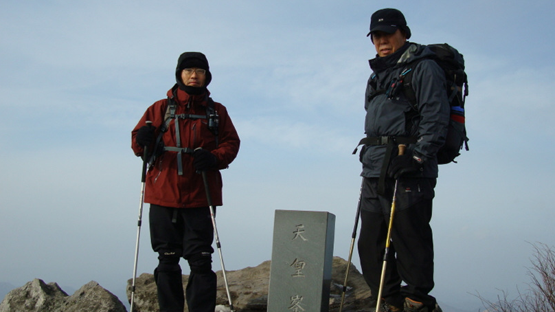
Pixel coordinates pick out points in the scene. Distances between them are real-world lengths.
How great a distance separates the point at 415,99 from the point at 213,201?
2.26m

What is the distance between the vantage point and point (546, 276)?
7566mm

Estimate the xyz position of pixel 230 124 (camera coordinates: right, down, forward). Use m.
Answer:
(-0.52, -0.35, 5.83)

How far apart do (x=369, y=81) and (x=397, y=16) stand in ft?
2.21

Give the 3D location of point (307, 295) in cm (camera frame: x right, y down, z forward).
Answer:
(30, 141, 525)

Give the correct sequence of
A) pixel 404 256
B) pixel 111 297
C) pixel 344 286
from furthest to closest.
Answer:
1. pixel 111 297
2. pixel 344 286
3. pixel 404 256

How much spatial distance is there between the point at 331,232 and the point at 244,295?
6.48 ft

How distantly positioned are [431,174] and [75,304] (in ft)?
16.2

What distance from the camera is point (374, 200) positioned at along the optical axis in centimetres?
487

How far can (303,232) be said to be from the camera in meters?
5.35

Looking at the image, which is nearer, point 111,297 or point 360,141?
point 360,141

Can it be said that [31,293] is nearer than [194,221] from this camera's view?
No

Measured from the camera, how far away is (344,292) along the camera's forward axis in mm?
5346

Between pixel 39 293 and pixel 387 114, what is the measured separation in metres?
5.54

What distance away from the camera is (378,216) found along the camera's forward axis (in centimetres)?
484

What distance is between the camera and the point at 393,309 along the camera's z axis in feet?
15.6

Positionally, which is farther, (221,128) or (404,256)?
(221,128)

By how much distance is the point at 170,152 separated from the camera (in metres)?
5.51

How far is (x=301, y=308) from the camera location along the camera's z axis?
5.24m

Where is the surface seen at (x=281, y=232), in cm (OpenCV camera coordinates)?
(4, 79, 542)

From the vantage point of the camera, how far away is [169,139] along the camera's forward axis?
5.55m

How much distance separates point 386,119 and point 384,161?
407 mm

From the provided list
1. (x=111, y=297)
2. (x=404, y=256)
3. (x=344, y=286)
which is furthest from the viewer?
(x=111, y=297)
